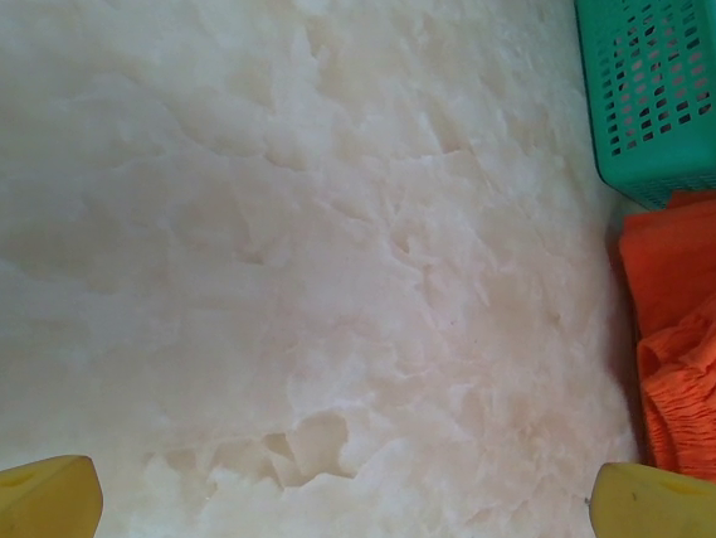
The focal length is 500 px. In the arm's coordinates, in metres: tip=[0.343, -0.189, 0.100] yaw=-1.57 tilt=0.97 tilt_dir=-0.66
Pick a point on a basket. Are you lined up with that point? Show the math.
Basket: at (667, 129)
Spot straight below the gripper: (163, 462)
Offset right in the image ≈ 0.333 m
Offset up in the image ≈ 0.236 m
Image right, in the arm's axes = (cos(yaw), sin(yaw)) = (cos(-1.57), sin(-1.57)) = (0.001, -1.000)
Image up, in the arm's axes = (-sin(yaw), cos(yaw)) = (1.000, 0.001)
Move = offset right * image right + offset up * image up = 0.333 * (0.001, -1.000) + 0.236 * (1.000, 0.001) = (0.236, -0.333) m
Goal = tip + move = (0.343, -0.189) + (0.236, -0.333) = (0.579, -0.522) m
Distance to move = sqrt(0.236^2 + (-0.333)^2) = 0.408 m
Lined up (within 0.02 m)? 0.408 >= 0.02, so no
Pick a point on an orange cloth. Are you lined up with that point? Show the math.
Orange cloth: at (686, 255)
Spot straight below the gripper: (163, 462)
Offset right in the image ≈ 0.358 m
Offset up in the image ≈ 0.143 m
Image right, in the arm's axes = (cos(yaw), sin(yaw)) = (cos(-1.57), sin(-1.57)) = (0.001, -1.000)
Image up, in the arm's axes = (-sin(yaw), cos(yaw)) = (1.000, 0.001)
Move = offset right * image right + offset up * image up = 0.358 * (0.001, -1.000) + 0.143 * (1.000, 0.001) = (0.143, -0.358) m
Goal = tip + move = (0.343, -0.189) + (0.143, -0.358) = (0.486, -0.547) m
Distance to move = sqrt(0.143^2 + (-0.358)^2) = 0.386 m
Lined up (within 0.02 m)? 0.386 >= 0.02, so no
